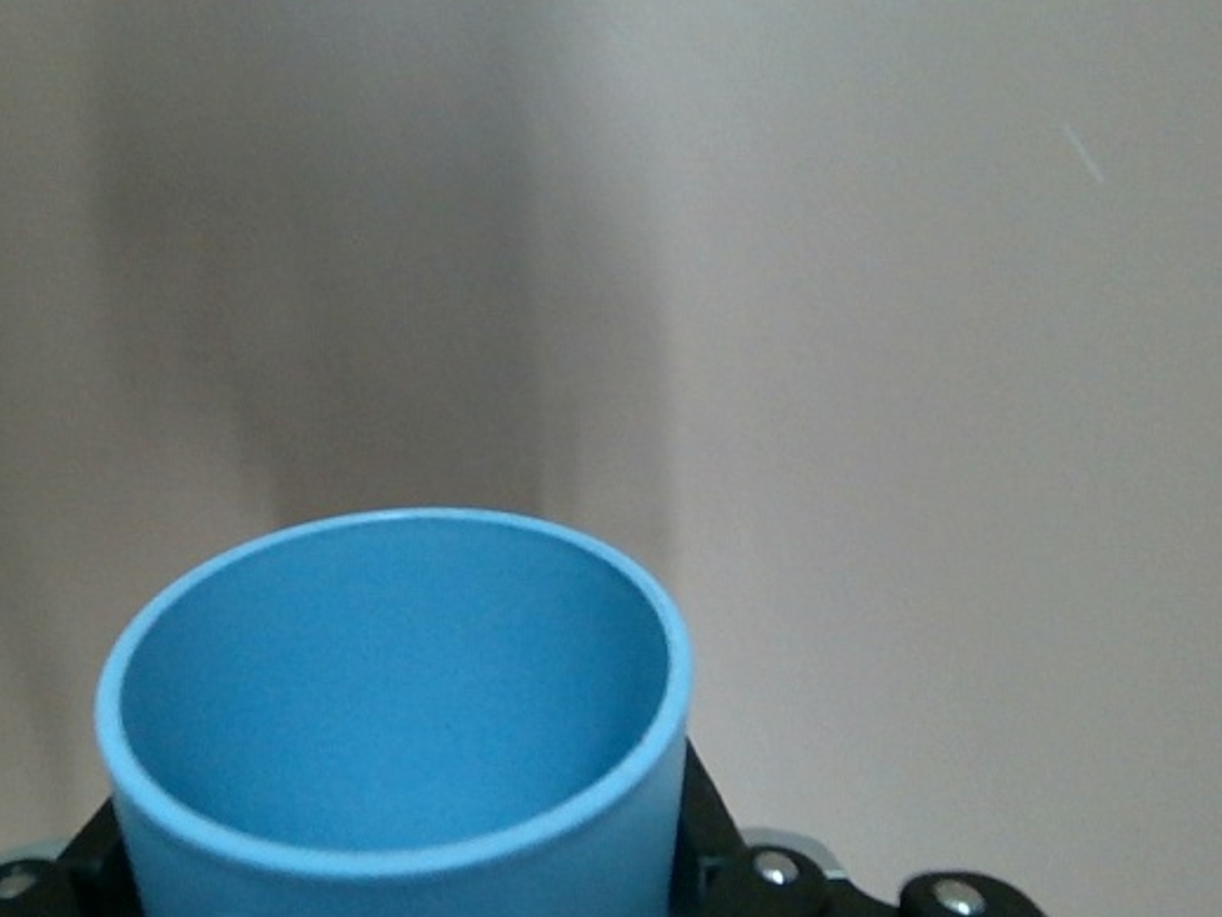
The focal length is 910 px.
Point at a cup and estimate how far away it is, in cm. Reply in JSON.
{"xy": [393, 727], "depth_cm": 16.4}
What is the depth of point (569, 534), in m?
0.15
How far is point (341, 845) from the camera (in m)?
0.17
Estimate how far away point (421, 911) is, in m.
0.10
